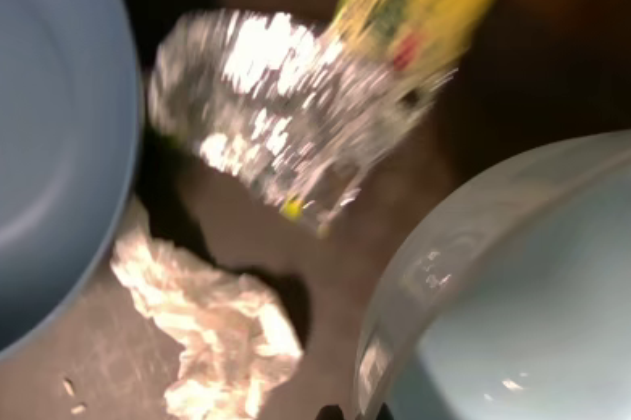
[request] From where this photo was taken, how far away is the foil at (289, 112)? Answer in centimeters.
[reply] Roughly 20.3 centimeters.
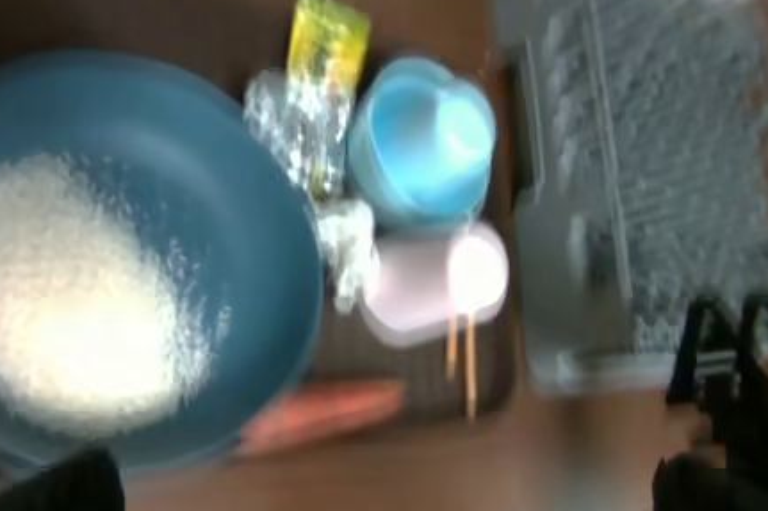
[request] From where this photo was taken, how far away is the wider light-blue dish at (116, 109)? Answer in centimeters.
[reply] Roughly 32.6 centimeters.
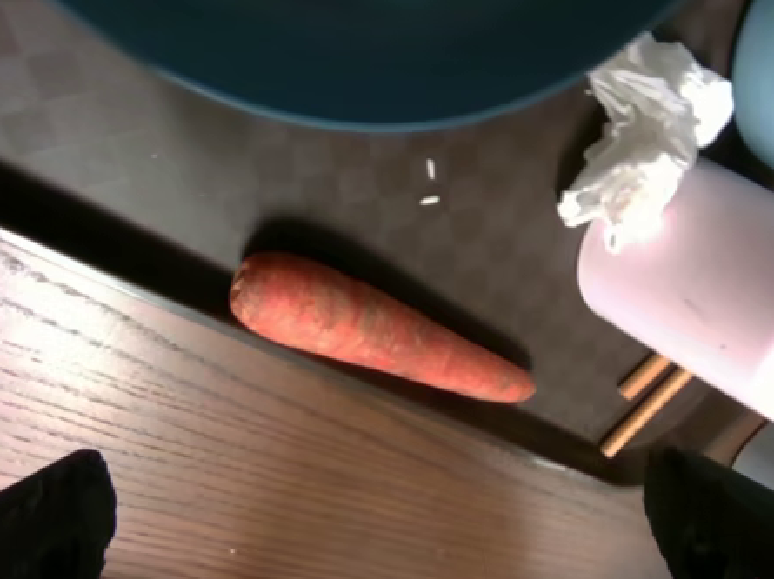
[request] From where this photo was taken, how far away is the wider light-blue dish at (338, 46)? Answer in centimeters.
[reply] Roughly 14.3 centimeters.
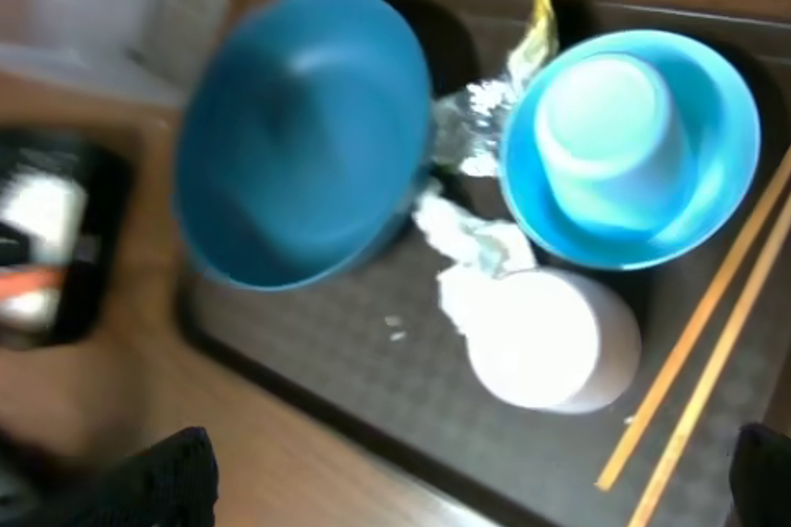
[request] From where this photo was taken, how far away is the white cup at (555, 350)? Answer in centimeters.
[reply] Roughly 21.5 centimeters.
